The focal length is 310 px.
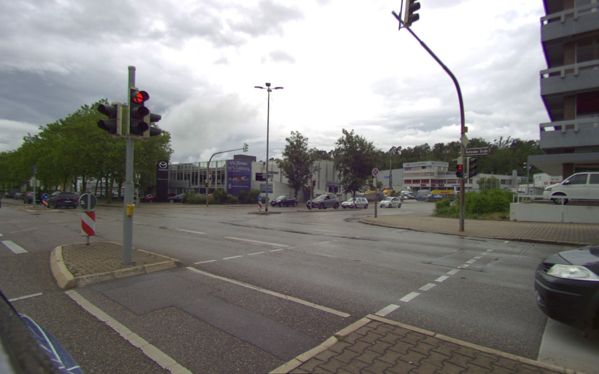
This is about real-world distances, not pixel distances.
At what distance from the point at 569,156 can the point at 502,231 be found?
14305 mm

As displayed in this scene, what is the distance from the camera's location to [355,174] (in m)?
57.0

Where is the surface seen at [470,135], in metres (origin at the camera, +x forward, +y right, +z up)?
(13.16, 7.43, 2.07)

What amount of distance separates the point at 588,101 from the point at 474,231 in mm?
18061

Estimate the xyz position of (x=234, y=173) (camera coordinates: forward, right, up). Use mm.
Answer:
(47425, -9245, 1852)

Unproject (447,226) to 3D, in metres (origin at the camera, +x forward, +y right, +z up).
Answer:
(14.08, 6.92, -1.80)

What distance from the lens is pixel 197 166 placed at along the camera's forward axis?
53532 mm

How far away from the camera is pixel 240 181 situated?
47.4 meters

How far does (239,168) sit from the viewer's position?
47.4 m

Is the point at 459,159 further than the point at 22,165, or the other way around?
the point at 22,165

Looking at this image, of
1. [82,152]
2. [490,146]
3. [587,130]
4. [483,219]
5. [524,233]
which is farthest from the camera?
[82,152]

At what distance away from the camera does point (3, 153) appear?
77.7 meters

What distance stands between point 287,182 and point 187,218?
31.8 meters

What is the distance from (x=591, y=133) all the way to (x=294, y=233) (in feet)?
74.0

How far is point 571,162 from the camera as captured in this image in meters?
22.6

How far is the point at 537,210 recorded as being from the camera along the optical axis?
628 inches

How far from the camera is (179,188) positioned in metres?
61.9

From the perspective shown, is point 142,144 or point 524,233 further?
point 142,144

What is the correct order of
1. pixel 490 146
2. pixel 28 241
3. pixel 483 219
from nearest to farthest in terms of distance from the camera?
pixel 28 241
pixel 490 146
pixel 483 219

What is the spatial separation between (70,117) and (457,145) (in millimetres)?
52188

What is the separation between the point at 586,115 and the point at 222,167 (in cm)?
4205

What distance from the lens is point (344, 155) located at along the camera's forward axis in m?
59.5

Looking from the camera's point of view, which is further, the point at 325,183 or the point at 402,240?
the point at 325,183
